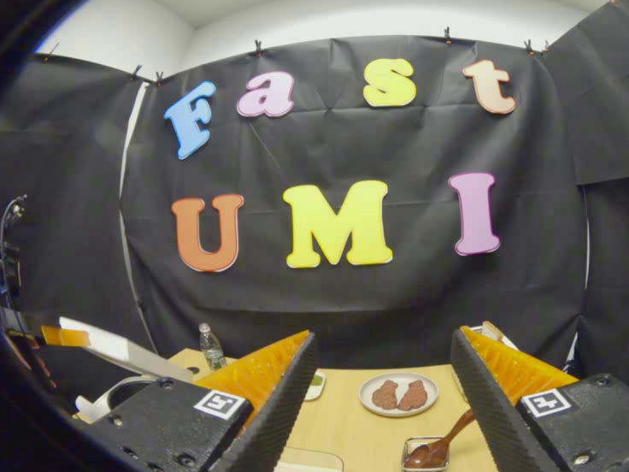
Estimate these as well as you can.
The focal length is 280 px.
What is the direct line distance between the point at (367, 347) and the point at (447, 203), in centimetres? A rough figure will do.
64cm
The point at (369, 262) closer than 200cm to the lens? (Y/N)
Y
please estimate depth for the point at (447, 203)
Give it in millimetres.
849mm
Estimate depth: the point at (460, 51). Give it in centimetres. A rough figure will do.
86cm
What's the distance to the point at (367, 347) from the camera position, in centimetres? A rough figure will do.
89cm
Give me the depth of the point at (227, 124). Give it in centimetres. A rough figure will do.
98cm
